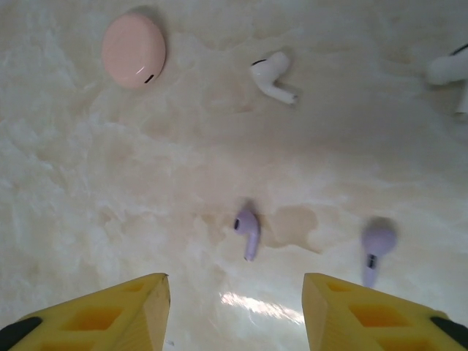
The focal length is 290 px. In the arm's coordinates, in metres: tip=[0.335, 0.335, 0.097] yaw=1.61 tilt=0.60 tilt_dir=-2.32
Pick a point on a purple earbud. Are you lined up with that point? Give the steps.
Purple earbud: pixel (247, 232)
Going straight down, the gripper lands at: (296, 233)
Gap right in the picture ≈ -0.030 m
Gap up in the picture ≈ -0.001 m
Picture right, in the arm's axes = (cos(yaw), sin(yaw)) = (cos(1.61), sin(1.61)) = (-0.039, 0.999)
Picture up, in the arm's axes = (-sin(yaw), cos(yaw)) = (-0.999, -0.039)
Move = gap right × picture right + gap up × picture up = -0.030 × (-0.039, 0.999) + (-0.001) × (-0.999, -0.039) = (0.002, -0.030) m
New position = tip + move = (0.335, 0.335) + (0.002, -0.030) = (0.337, 0.305) m
Length of the move = √(0.002² + (-0.030)²) = 0.030 m
Lined up (within 0.02 m)? 0.030 ≥ 0.02, so no
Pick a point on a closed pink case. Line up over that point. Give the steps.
Closed pink case: pixel (134, 50)
Going straight down, the gripper lands at: (296, 233)
Gap right in the picture ≈ -0.103 m
Gap up in the picture ≈ 0.117 m
Picture right, in the arm's axes = (cos(yaw), sin(yaw)) = (cos(1.61), sin(1.61)) = (-0.039, 0.999)
Picture up, in the arm's axes = (-sin(yaw), cos(yaw)) = (-0.999, -0.039)
Move = gap right × picture right + gap up × picture up = -0.103 × (-0.039, 0.999) + 0.117 × (-0.999, -0.039) = (-0.113, -0.107) m
New position = tip + move = (0.335, 0.335) + (-0.113, -0.107) = (0.222, 0.228) m
Length of the move = √((-0.113)² + (-0.107)²) = 0.156 m
Lined up already (within 0.02 m)? 0.156 ≥ 0.02, so no
